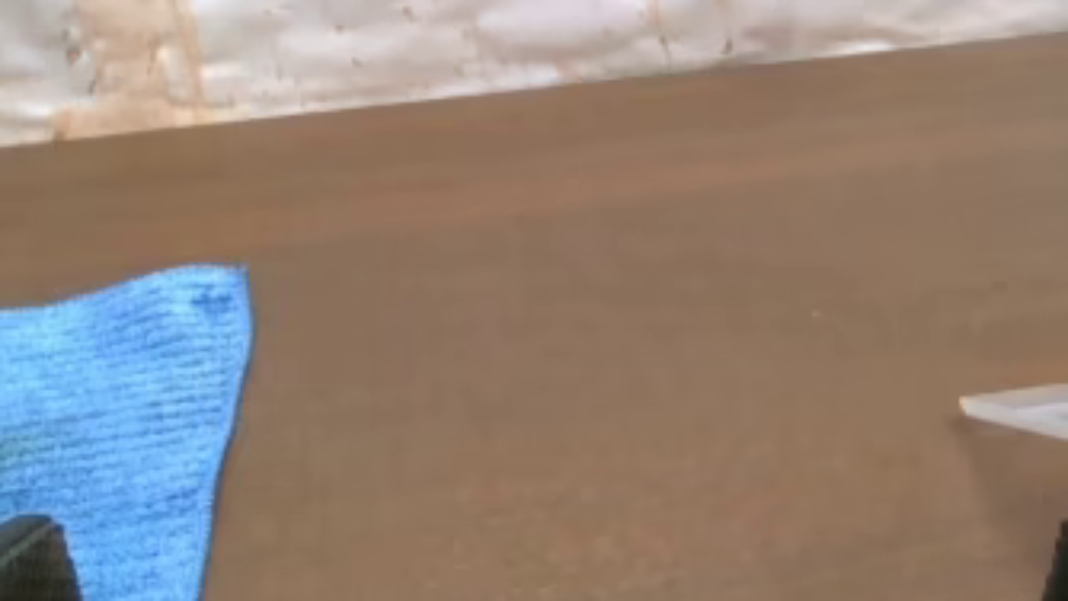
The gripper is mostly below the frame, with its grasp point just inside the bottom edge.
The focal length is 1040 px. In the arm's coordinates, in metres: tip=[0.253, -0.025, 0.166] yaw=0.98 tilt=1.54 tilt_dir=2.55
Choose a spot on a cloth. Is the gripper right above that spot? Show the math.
Cloth: at (46, 452)
Spot straight below the gripper: below the image
Error right in the image ≈ -0.185 m
Error up in the image ≈ 0.191 m
Image right, in the arm's axes = (cos(yaw), sin(yaw)) = (cos(0.98), sin(0.98)) = (0.557, 0.830)
Image up, in the arm's axes = (-sin(yaw), cos(yaw)) = (-0.830, 0.557)
Move = error right × image right + error up × image up = -0.185 × (0.557, 0.830) + 0.191 × (-0.830, 0.557) = (-0.262, -0.047) m
Target = tip + move = (0.253, -0.025) + (-0.262, -0.047) = (-0.009, -0.072) m
Distance to move = √((-0.262)² + (-0.047)²) = 0.266 m
Lined up (within 0.02 m)? 0.266 ≥ 0.02, so no
